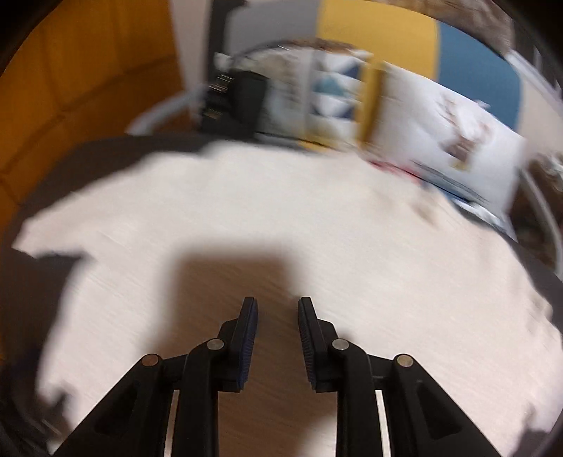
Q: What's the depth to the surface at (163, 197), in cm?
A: approx. 17.9 centimeters
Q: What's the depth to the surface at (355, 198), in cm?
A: approx. 16.1 centimeters
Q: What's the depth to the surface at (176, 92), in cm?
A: approx. 95.8 centimeters
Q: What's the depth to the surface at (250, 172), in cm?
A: approx. 18.2 centimeters
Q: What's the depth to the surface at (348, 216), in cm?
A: approx. 15.2 centimeters
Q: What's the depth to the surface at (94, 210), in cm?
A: approx. 18.2 centimeters
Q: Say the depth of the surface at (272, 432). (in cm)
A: approx. 7.8 centimeters
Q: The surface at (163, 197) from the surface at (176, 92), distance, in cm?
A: approx. 127.9 centimeters
